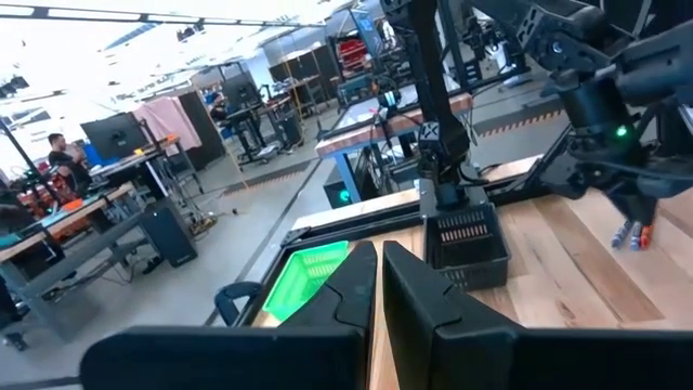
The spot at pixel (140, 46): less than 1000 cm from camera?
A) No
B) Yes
B)
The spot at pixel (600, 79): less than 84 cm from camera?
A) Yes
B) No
A)
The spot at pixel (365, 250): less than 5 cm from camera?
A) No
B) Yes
A)
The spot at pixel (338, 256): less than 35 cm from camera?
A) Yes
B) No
B)
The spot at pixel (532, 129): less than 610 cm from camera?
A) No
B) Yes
B)
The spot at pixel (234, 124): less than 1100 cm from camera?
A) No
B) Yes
B)
